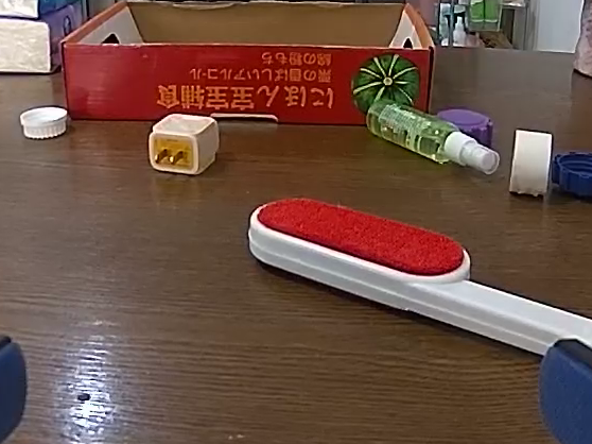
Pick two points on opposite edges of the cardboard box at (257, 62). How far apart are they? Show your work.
Actual span ≈ 32.5 cm
Endpoints: (64, 61), (431, 63)
Span in the image = √((431 − 64)² + (63 − 61)²) = 367 px
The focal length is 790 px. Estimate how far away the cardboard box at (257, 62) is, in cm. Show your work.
Depth = focal length × actual span / span in the image = 790 × 32.5 / 367 = 70.0 cm
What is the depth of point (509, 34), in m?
2.410
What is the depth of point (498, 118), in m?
0.732
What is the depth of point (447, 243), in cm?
42.9
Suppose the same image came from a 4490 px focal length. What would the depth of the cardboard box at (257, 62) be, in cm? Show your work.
Depth = focal length × actual span / span in the image = 4490 × 32.5 / 367 = 397.6 cm
